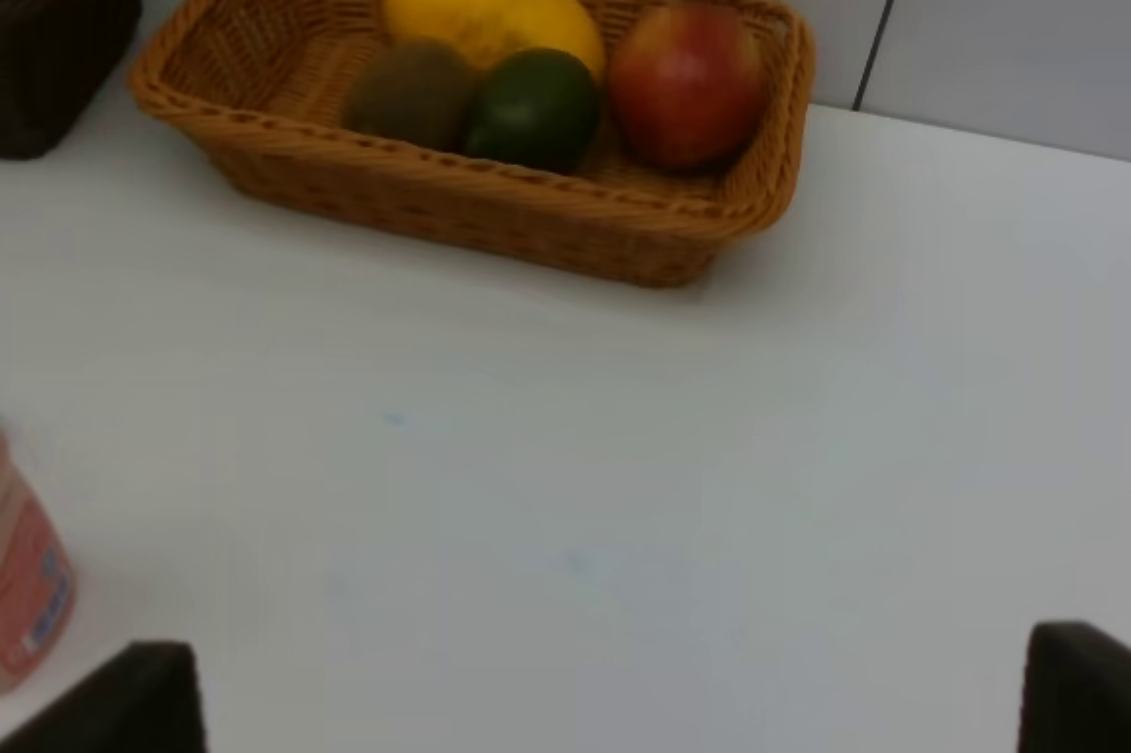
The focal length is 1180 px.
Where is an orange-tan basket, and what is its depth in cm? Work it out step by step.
Location: (540, 230)
Edges: (157, 29), (800, 160)
Span in pixels = √((800 − 157)² + (160 − 29)²) = 656 px
Actual span ≈ 30.3 cm
Distance = focal length × actual span ÷ span in pixels = 1180 × 30.3 ÷ 656 = 54.5 cm
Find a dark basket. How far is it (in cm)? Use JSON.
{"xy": [28, 14], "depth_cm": 51.4}
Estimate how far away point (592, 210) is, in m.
0.500
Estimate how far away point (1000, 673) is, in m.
0.438
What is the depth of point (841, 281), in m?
0.581
